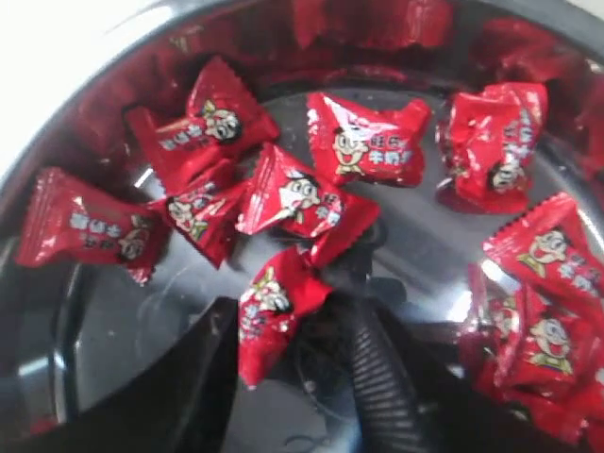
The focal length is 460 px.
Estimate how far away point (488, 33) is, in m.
0.127
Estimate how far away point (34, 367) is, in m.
0.147
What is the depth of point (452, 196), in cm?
15.1
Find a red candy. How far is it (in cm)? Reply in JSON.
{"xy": [74, 221], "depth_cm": 13.8}
